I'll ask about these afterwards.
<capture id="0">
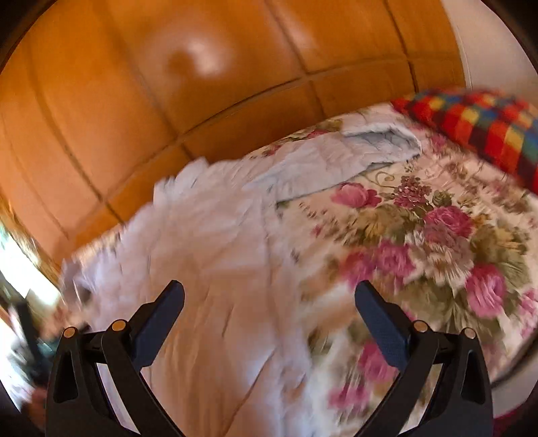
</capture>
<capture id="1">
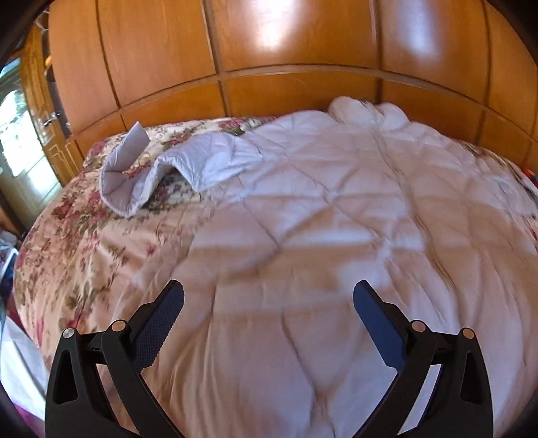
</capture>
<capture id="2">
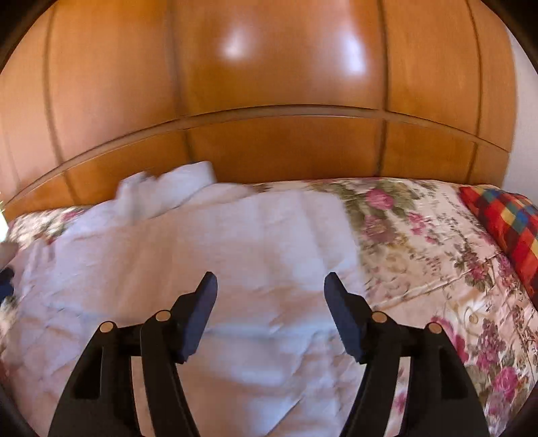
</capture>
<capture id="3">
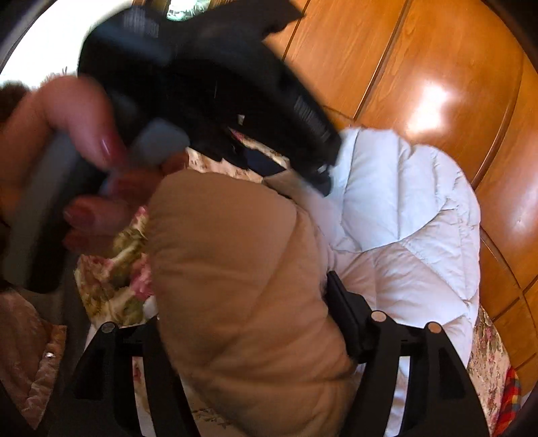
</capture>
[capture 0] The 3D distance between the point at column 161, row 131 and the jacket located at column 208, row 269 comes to 0.484 meters.
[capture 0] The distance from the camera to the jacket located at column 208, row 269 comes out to 0.229 meters.
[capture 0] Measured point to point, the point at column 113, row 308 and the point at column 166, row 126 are 0.485 meters apart.
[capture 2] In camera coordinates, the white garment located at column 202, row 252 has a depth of 0.204 meters.
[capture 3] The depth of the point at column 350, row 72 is 0.467 meters.
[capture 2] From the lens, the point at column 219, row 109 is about 0.319 meters away.
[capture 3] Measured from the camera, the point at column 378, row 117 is 0.467 meters away.
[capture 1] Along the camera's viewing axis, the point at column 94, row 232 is 0.258 meters out.
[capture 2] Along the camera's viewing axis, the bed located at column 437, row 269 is 0.194 meters out.
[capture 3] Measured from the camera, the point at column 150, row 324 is 0.069 meters away.
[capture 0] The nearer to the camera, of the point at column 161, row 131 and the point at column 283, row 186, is the point at column 283, row 186.
